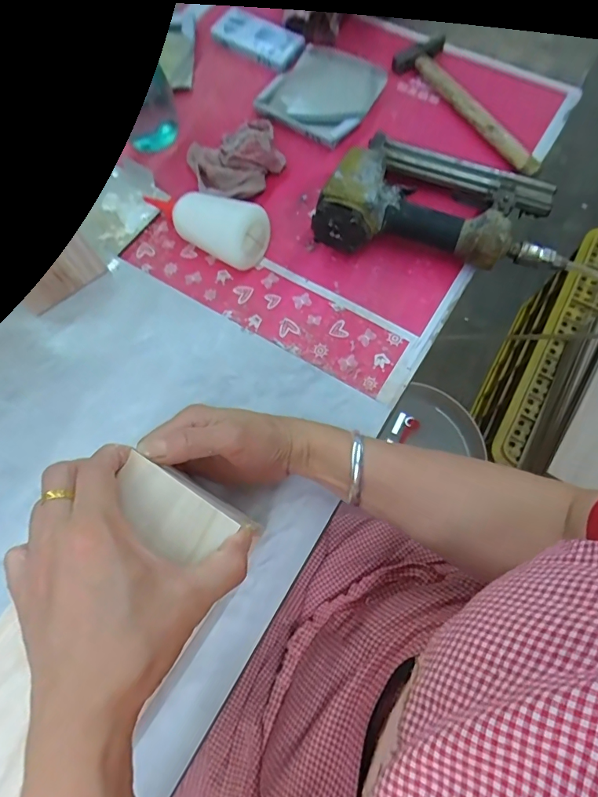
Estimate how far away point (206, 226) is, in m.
0.45
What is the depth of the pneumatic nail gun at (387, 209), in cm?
47.4
